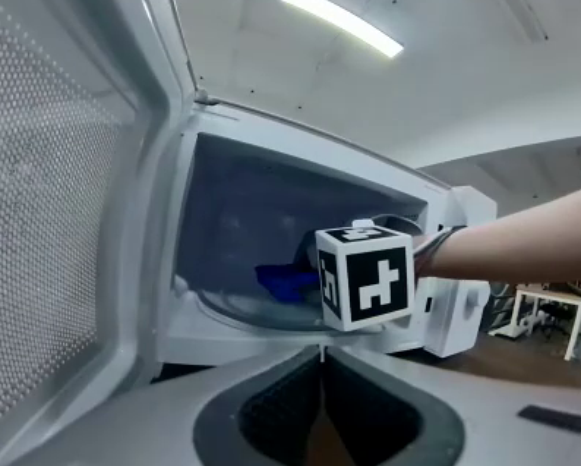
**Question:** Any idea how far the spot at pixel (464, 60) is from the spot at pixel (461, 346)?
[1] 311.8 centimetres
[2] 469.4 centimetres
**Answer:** [1]

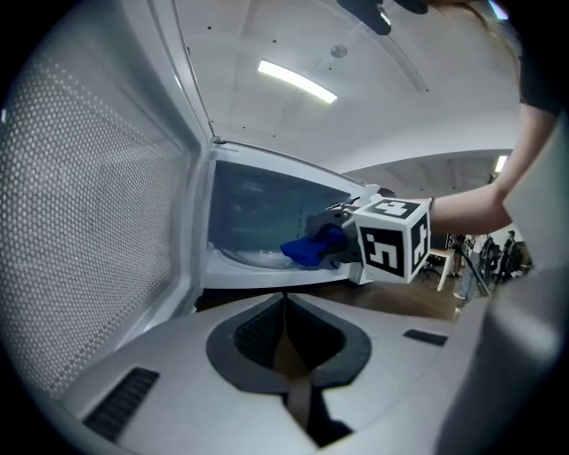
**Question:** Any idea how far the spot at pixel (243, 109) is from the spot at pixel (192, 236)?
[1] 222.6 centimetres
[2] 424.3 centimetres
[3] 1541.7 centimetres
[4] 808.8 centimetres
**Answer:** [2]

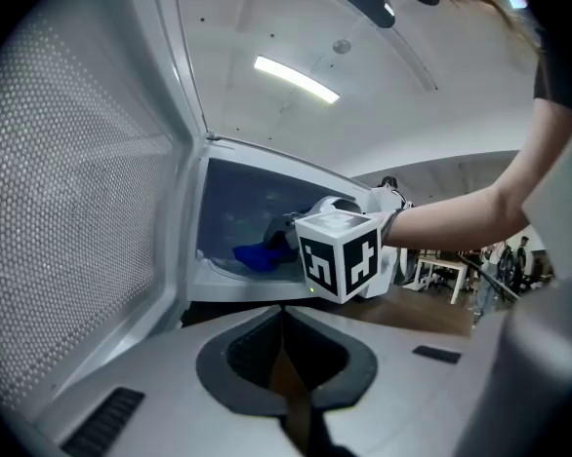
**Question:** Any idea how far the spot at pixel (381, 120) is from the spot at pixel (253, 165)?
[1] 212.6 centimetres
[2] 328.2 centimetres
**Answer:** [2]

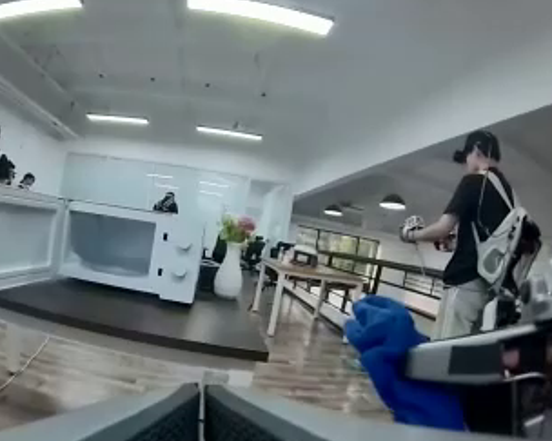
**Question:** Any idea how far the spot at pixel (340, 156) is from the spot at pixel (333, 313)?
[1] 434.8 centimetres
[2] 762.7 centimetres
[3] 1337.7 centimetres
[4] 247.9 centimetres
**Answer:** [4]

